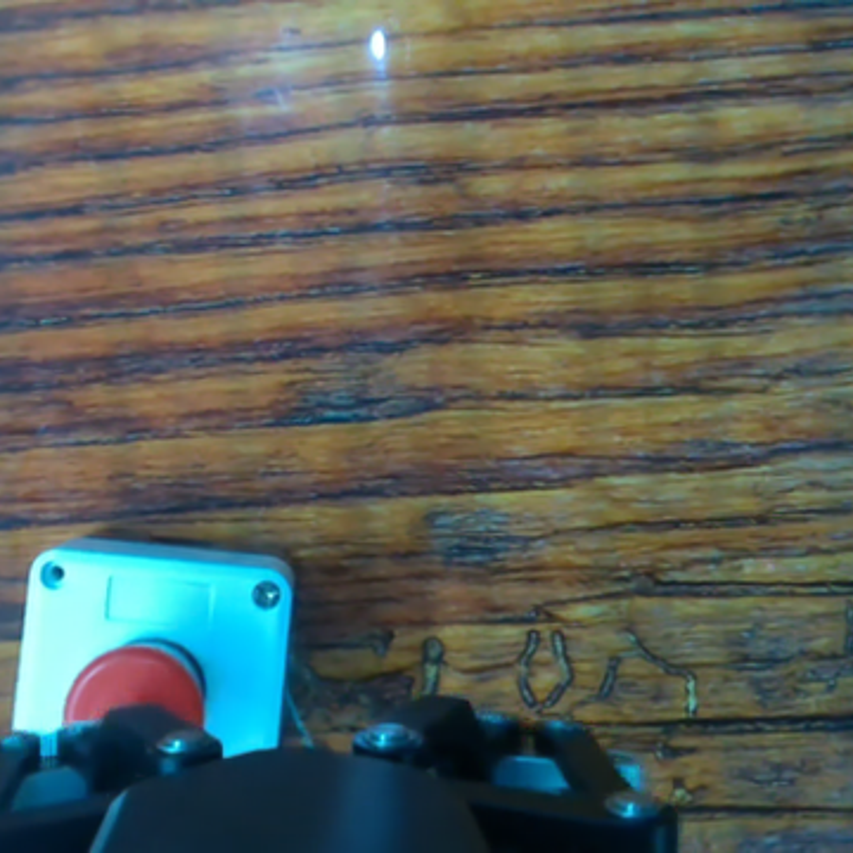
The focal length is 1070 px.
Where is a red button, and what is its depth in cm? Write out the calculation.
Location: (138, 674)
Edge pixels: (75, 684), (200, 686)
Span in pixels = sqrt((200 - 75)**2 + (686 - 684)**2) = 125 px
Physical span ~ 3.0 cm
Distance = focal length * physical span / span in pixels = 1070 * 3.0 / 125 = 25.7 cm
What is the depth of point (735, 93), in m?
0.357
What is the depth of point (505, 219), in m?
0.357
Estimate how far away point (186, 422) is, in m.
0.356
